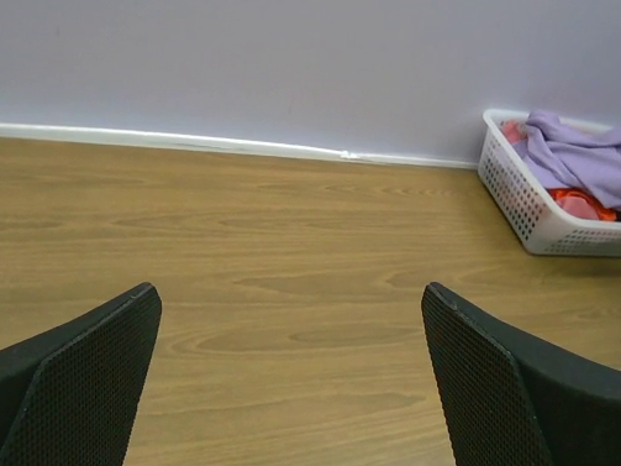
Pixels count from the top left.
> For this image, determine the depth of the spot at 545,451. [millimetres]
roughly 74 millimetres
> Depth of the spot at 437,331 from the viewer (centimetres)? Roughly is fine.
roughly 13 centimetres
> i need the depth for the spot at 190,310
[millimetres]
roughly 495 millimetres
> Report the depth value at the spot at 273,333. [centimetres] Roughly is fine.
roughly 50 centimetres
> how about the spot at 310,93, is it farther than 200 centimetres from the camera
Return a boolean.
false
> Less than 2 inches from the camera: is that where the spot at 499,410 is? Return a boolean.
false
